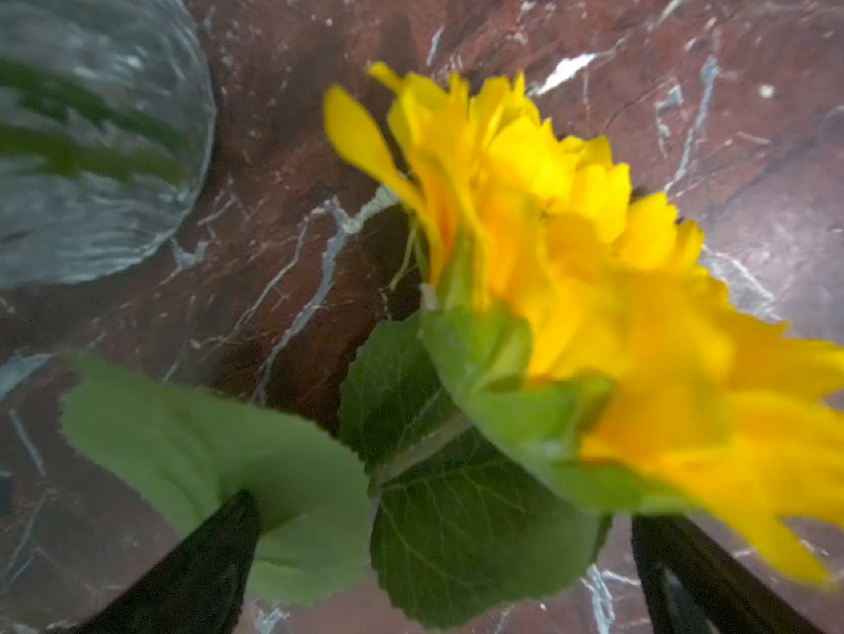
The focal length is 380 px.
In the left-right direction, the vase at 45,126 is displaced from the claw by 64 millimeters to the left.
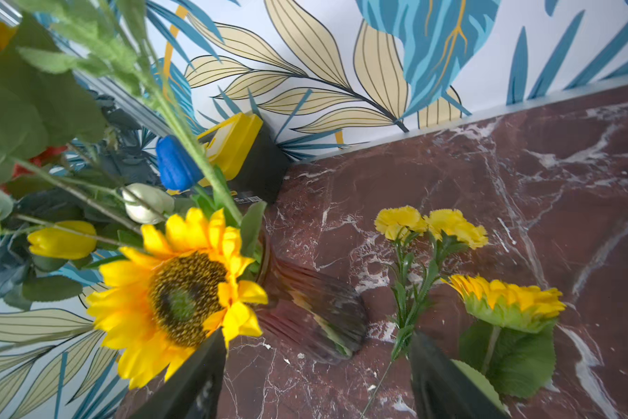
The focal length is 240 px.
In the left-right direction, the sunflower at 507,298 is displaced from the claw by 175 millimeters to the right.
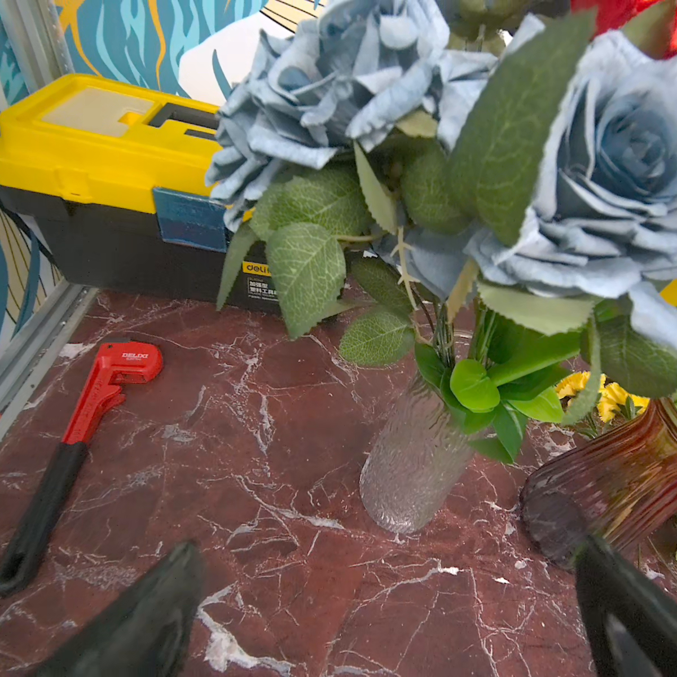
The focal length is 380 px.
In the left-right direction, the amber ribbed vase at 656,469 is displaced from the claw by 204 millimeters to the right.
